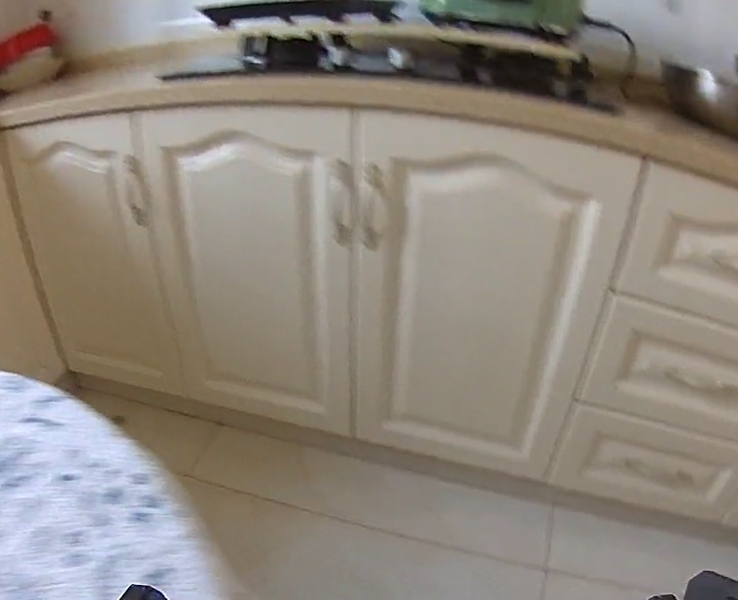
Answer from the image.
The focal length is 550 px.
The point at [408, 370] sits 80.0 centimetres from the camera.
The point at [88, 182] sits 78.1 centimetres from the camera.
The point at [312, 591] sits 85.3 centimetres from the camera.
